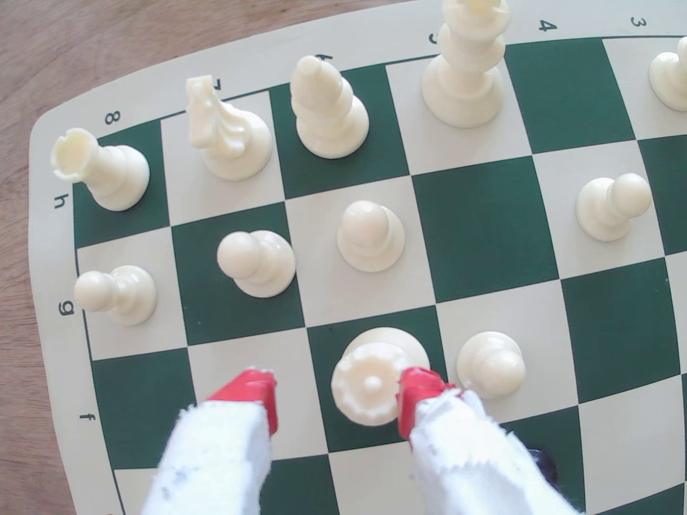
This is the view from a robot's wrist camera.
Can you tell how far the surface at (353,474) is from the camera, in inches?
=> Approx. 6.4 in
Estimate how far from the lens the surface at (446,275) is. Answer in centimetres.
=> Approx. 16.7 cm
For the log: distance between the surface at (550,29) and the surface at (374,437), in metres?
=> Approx. 0.143 m
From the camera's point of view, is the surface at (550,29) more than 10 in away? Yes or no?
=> No
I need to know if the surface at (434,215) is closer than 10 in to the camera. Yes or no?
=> Yes
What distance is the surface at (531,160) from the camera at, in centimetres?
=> Approx. 16.8 cm
